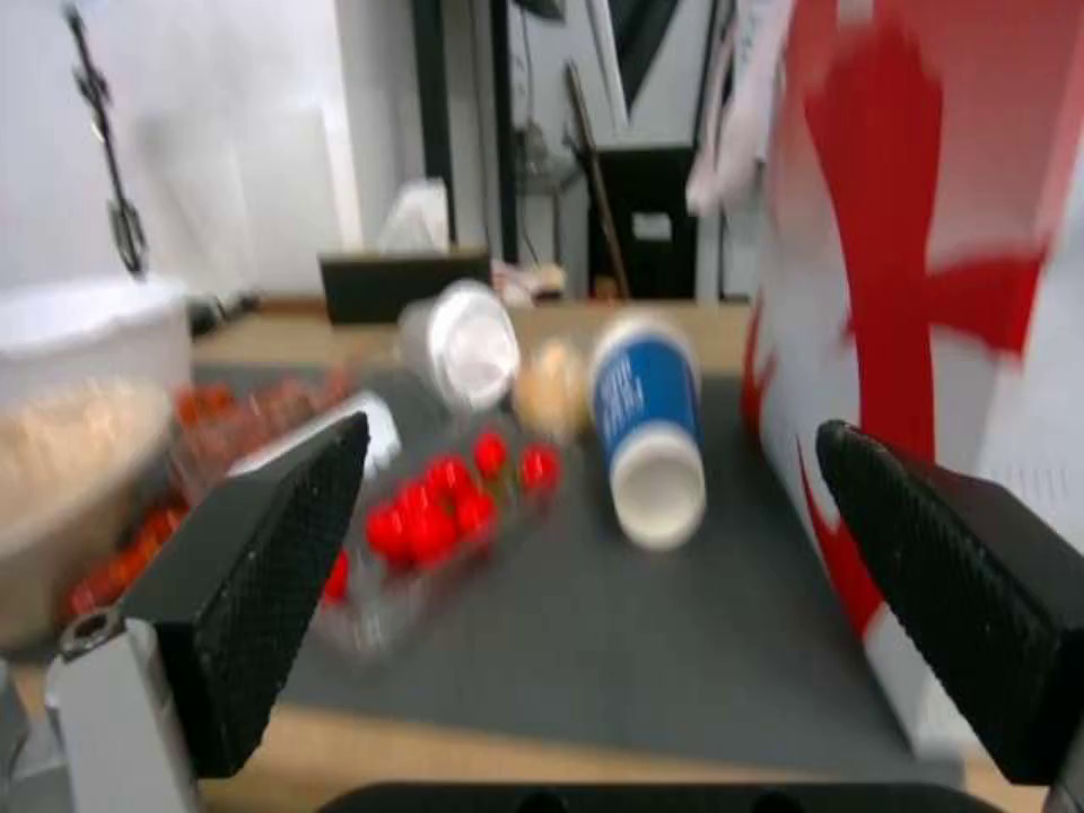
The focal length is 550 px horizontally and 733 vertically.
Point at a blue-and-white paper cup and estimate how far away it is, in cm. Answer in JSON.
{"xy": [645, 370], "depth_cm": 38.0}
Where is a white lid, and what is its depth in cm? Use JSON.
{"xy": [656, 470], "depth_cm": 33.7}
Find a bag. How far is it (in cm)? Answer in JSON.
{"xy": [920, 306], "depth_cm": 21.4}
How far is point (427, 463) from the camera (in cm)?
41.2
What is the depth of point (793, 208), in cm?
32.1
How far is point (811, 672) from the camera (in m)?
0.270
